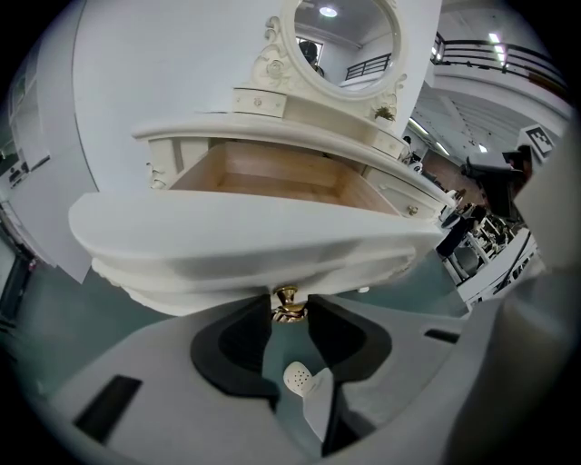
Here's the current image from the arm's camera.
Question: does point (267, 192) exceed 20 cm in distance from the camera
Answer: Yes.

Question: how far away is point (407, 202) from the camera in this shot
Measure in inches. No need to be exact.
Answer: ~13 in.

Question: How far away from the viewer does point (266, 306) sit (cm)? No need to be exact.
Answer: ~9 cm.

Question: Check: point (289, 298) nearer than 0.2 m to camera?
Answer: Yes.

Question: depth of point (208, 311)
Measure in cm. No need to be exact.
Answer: ~6 cm.

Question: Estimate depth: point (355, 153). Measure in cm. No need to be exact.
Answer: ~23 cm.

